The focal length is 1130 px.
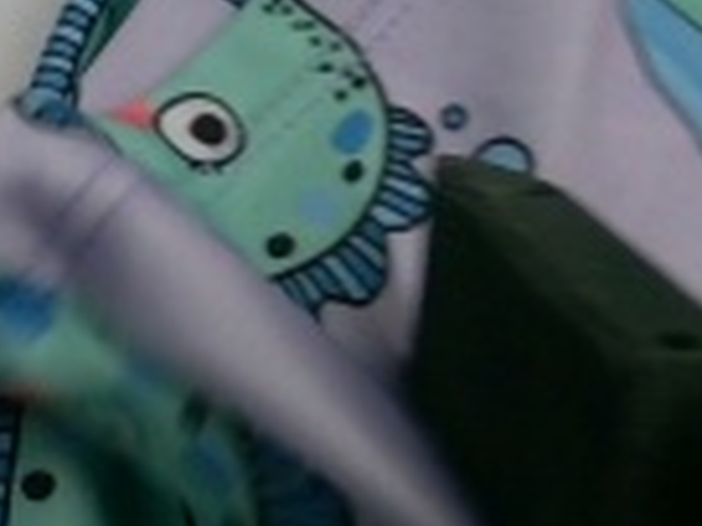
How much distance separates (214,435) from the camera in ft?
0.286

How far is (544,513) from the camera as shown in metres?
0.082

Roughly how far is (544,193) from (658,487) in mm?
27

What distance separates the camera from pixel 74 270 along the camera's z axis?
85 millimetres

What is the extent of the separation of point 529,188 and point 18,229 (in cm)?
4.0

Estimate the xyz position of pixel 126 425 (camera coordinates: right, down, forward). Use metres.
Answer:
(-0.017, 0.013, 0.086)

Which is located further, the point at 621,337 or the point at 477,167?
the point at 477,167

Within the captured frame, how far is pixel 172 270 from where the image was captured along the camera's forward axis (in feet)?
0.278

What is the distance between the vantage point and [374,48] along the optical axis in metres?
0.106

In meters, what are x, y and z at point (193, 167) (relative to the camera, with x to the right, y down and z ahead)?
(-0.014, -0.008, 0.097)

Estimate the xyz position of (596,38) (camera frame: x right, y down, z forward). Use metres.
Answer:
(0.023, -0.022, 0.115)

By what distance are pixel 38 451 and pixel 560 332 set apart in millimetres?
41

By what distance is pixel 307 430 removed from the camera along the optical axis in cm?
8.6

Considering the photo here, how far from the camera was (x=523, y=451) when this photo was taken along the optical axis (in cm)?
8.4

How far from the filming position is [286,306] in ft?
0.291

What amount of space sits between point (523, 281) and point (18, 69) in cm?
7.0

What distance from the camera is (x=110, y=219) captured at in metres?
0.084
